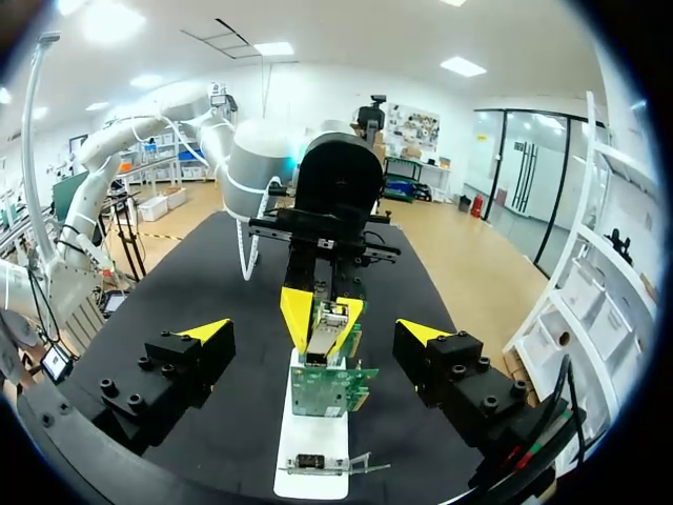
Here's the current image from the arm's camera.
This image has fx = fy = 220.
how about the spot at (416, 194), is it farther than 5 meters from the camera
No
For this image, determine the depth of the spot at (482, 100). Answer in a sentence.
The spot at (482, 100) appears at a camera distance of 3.18 meters.
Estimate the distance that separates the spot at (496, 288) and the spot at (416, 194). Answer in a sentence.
The distance of the spot at (496, 288) from the spot at (416, 194) is about 2.68 meters.
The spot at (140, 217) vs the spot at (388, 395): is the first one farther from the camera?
Yes
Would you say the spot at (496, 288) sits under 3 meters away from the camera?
Yes
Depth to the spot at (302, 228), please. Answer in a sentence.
From the viewpoint of this photo, the spot at (302, 228) is 0.19 meters away.
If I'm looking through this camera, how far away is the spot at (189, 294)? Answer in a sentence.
Measured from the camera, the spot at (189, 294) is 0.38 meters away.
